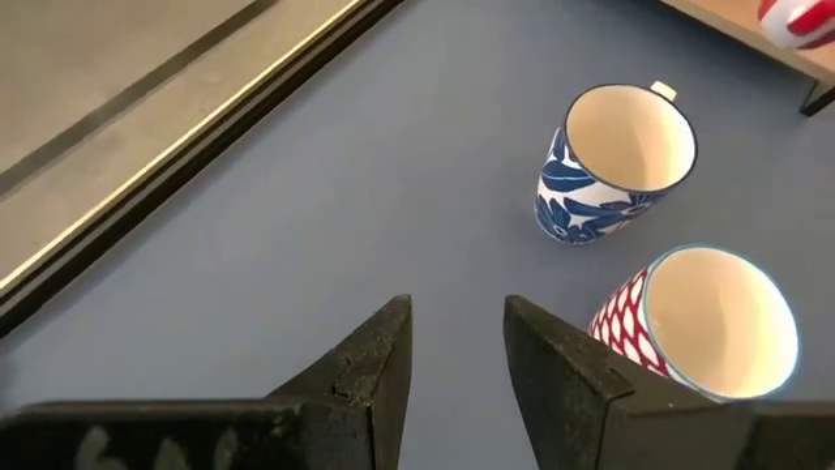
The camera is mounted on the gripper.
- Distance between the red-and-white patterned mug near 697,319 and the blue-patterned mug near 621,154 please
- About 0.122 meters.
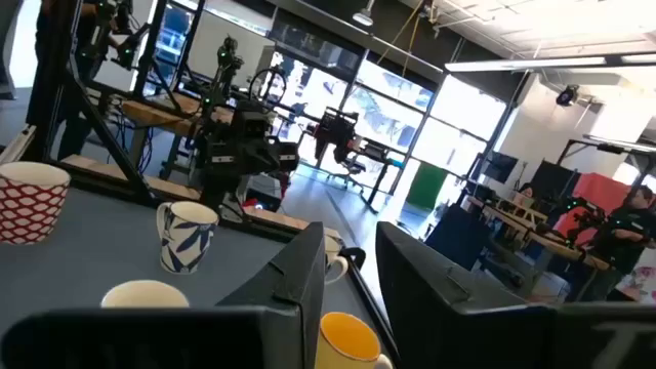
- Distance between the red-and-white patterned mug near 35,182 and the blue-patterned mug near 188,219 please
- About 0.216 meters.
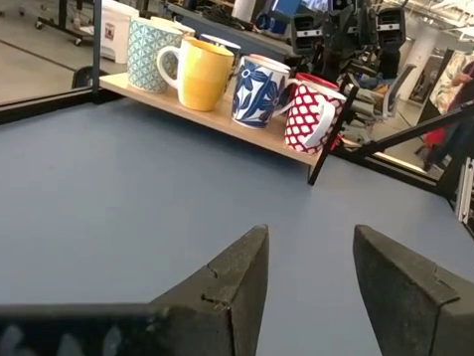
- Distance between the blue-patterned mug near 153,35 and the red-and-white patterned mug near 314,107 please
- About 0.278 meters.
